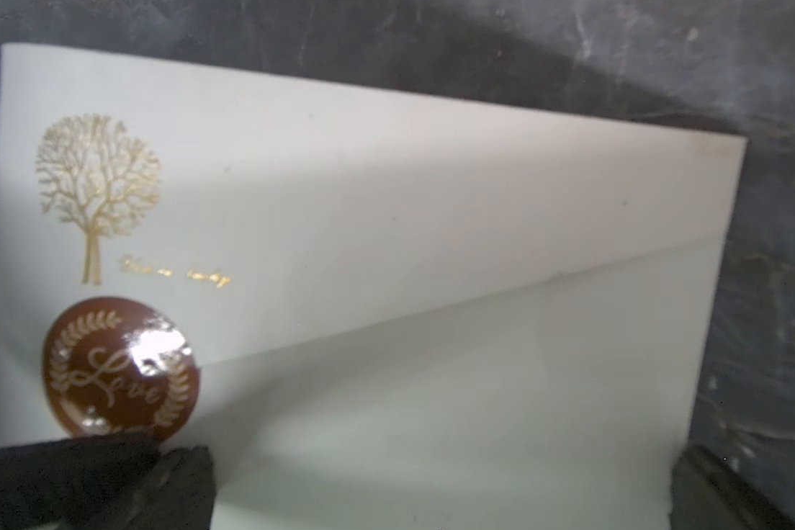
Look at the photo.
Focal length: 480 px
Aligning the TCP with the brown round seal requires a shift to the left.
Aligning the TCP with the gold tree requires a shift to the left.
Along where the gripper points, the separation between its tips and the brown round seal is 7 millimeters.
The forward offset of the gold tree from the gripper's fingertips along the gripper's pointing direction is 21 millimeters.
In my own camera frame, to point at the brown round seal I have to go up.
